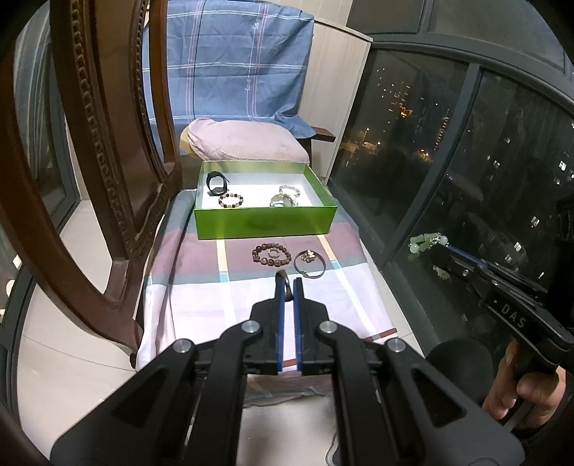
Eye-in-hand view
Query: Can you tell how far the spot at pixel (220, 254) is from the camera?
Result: 38.0 centimeters
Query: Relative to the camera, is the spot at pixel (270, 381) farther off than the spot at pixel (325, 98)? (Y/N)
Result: N
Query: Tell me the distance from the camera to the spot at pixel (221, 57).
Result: 81.9 centimeters
